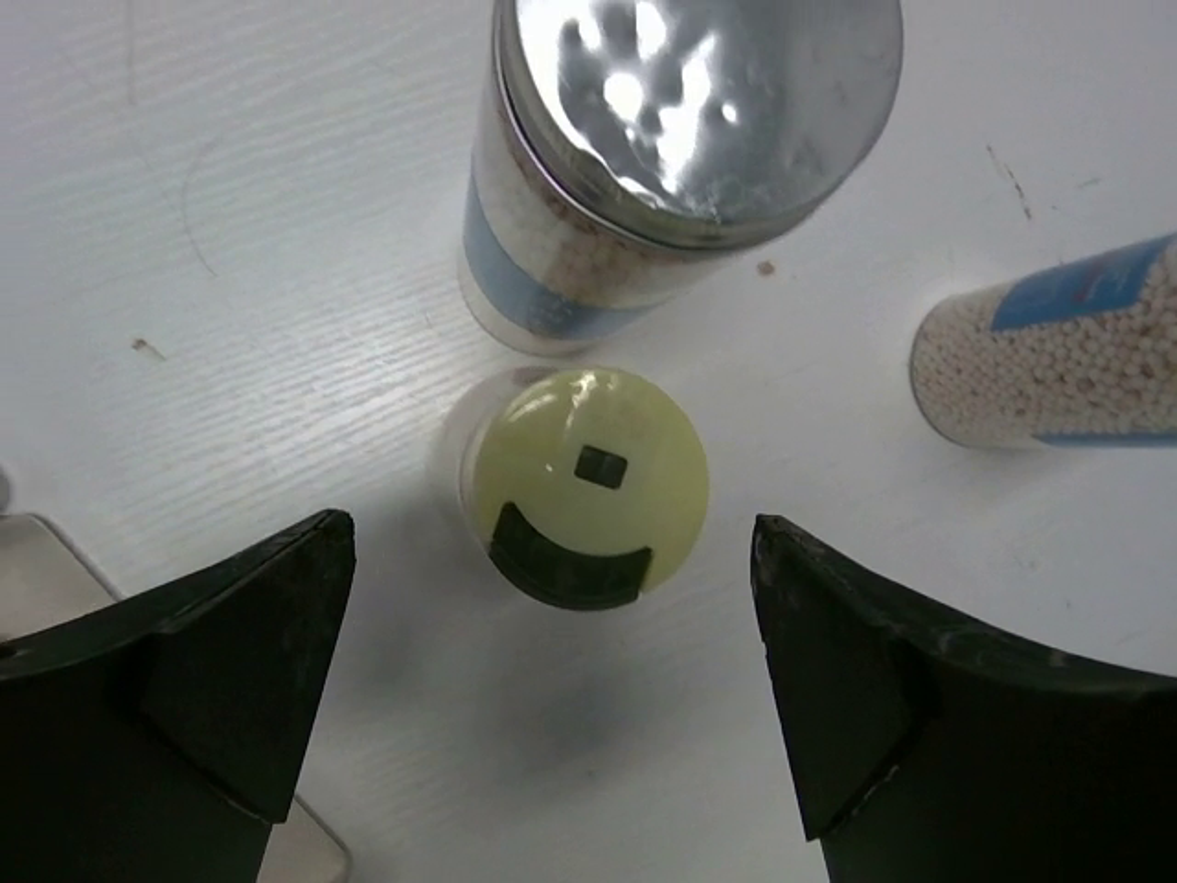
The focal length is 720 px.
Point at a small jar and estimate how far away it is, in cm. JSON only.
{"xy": [1060, 357], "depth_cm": 20.5}
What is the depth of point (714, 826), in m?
0.257
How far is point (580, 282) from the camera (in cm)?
13.9
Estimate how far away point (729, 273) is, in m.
0.256
